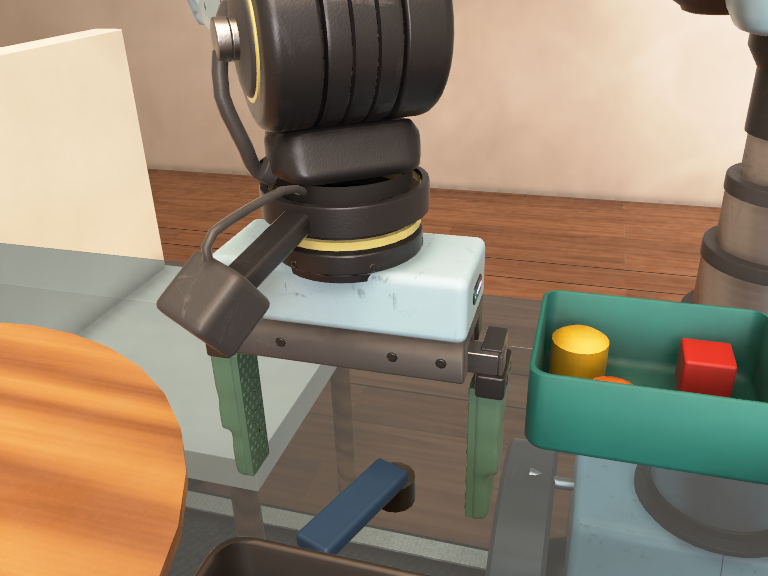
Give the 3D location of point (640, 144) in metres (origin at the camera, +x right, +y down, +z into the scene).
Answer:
(1.013, -0.567, 2.785)

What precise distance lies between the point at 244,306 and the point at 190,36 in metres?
3.207

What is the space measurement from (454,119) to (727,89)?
103.5 cm

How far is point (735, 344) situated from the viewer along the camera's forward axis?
1.396ft

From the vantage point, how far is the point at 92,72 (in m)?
1.056

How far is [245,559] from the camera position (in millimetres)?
211

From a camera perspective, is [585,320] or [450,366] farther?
[585,320]

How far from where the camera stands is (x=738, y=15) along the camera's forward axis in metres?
0.610

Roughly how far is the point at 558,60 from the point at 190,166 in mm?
1778

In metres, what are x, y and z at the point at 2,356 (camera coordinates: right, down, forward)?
(-0.255, 0.046, 0.471)

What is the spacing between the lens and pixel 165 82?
3255 mm

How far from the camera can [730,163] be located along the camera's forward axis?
107.19 inches

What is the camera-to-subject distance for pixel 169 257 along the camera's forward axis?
2515 mm

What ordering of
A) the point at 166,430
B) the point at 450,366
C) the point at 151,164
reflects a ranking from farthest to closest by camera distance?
the point at 151,164, the point at 166,430, the point at 450,366

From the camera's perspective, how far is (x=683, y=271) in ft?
7.552

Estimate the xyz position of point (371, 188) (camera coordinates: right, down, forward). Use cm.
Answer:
(-0.5, -3.7, 26.5)

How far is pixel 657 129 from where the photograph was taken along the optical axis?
9.000ft

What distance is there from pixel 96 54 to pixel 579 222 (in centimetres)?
203.0

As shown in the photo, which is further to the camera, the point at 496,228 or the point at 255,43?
the point at 496,228

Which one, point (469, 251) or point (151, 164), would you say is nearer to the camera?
point (469, 251)

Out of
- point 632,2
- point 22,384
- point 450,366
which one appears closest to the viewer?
point 450,366

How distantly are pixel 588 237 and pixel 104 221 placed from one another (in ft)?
6.176

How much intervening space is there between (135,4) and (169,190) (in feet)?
2.723
